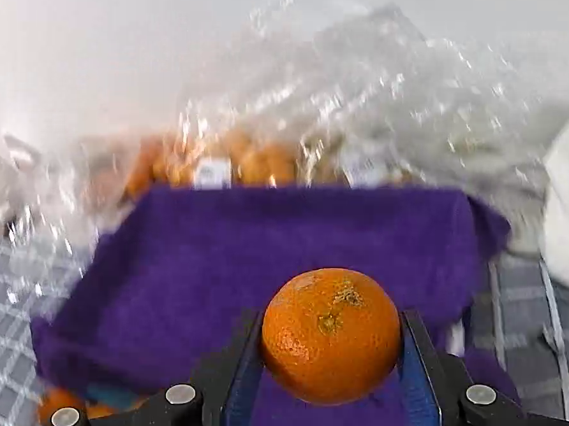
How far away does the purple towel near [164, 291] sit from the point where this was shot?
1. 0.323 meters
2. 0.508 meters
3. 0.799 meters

1.

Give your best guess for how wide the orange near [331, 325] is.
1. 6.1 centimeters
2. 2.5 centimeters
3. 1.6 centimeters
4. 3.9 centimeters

4.

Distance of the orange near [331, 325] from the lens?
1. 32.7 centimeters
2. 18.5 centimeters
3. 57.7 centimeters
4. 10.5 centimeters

4.

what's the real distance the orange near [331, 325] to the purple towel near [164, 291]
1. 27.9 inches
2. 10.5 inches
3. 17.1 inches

2.

